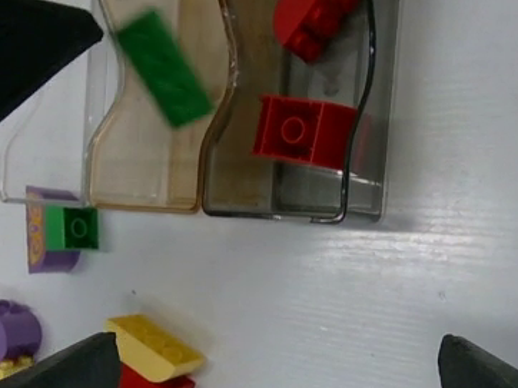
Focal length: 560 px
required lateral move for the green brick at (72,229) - left
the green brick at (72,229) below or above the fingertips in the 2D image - above
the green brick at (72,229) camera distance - 15.3 inches
